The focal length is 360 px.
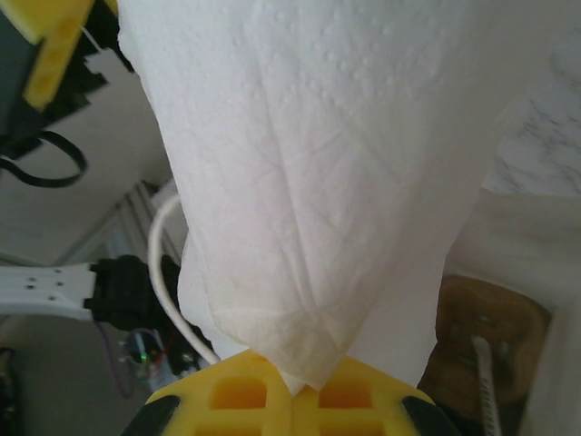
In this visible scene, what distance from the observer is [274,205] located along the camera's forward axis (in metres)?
0.07

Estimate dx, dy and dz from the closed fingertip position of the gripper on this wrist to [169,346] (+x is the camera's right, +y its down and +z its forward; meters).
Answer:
(-0.184, 0.154, 0.447)

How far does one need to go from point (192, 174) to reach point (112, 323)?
1.488 ft

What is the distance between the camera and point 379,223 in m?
0.08

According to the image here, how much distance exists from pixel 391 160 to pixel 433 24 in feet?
0.08

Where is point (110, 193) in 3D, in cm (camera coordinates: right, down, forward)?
(-37.3, -5.8, 73.7)

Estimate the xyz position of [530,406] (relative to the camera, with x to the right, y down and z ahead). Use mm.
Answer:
(200, 155, 295)

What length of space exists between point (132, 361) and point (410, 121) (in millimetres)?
621

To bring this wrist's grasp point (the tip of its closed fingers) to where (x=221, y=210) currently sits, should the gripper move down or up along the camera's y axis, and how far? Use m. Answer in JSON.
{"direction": "up", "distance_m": 0.038}

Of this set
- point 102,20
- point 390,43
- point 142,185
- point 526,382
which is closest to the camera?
point 390,43

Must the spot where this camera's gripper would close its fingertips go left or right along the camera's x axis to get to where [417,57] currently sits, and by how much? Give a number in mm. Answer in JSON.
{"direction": "right", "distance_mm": 23}

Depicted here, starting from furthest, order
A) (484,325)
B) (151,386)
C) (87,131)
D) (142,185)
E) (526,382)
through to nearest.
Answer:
(142,185)
(87,131)
(151,386)
(484,325)
(526,382)

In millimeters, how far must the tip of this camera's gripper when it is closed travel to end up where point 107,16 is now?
233

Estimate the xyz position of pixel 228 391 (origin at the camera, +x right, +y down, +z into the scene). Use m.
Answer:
(-0.012, 0.034, 0.071)

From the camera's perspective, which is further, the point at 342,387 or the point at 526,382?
the point at 526,382

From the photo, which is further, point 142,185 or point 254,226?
point 142,185

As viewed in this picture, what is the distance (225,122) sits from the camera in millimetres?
73

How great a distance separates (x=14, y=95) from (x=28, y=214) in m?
0.67

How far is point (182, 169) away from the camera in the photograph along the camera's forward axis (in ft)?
0.27

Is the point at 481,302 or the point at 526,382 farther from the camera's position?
the point at 481,302

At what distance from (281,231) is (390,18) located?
1.78 inches

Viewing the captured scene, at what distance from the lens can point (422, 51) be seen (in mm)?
67

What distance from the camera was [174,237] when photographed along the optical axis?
2.100 ft

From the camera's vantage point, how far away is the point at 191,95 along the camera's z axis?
0.07m

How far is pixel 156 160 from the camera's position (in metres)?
0.74

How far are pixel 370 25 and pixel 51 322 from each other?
83.4 centimetres

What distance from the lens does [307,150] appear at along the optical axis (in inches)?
2.82
